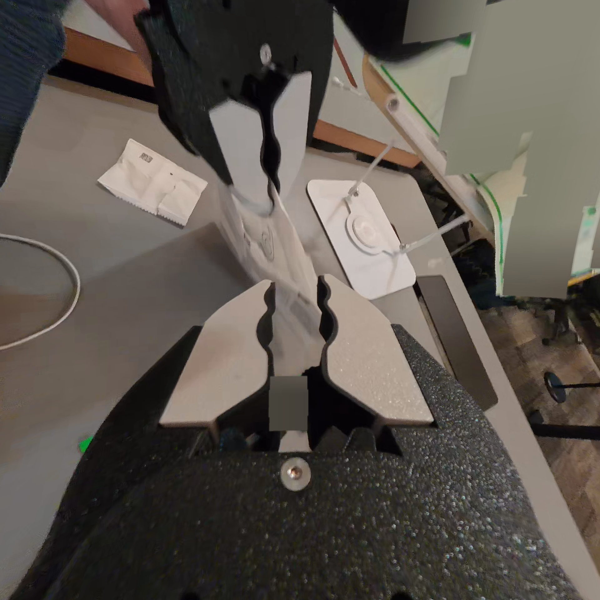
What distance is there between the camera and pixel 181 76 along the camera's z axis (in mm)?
98

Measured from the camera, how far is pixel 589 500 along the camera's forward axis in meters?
1.735

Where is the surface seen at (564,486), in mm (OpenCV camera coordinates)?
(1742, 1229, 1660)

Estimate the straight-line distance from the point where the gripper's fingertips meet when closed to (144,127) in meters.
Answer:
0.329

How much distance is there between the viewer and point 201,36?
0.091 meters

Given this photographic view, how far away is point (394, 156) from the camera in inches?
21.58

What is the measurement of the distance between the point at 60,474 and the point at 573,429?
224.6cm

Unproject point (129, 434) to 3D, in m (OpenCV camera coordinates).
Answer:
(-0.041, 0.032, 0.060)

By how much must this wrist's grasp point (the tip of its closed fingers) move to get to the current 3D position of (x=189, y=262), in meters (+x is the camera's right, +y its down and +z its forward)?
(-0.121, -0.032, 0.137)

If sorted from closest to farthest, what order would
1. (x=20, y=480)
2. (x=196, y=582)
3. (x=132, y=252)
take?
(x=196, y=582) → (x=20, y=480) → (x=132, y=252)

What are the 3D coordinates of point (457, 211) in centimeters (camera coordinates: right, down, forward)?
(126.5, -71.6, 202.7)

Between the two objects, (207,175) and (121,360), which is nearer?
(121,360)

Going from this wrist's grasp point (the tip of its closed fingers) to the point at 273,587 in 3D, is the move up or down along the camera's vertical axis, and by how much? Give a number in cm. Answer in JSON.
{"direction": "down", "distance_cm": 5.2}

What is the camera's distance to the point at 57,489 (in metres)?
0.177

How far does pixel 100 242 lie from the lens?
0.803 feet

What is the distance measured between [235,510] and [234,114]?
148mm

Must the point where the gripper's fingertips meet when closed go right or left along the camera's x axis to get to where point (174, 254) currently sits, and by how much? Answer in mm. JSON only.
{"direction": "left", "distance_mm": 136}

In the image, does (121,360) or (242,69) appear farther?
(121,360)

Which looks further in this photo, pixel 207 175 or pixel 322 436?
pixel 207 175

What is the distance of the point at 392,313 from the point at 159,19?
0.398 m

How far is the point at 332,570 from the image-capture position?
0.127ft

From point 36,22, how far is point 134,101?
262 millimetres

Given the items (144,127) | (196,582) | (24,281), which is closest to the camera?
(196,582)

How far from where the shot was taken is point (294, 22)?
0.107 meters

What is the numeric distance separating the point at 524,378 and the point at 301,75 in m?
2.567

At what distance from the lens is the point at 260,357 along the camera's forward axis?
0.264 ft

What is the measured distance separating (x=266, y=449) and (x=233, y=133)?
0.855 feet
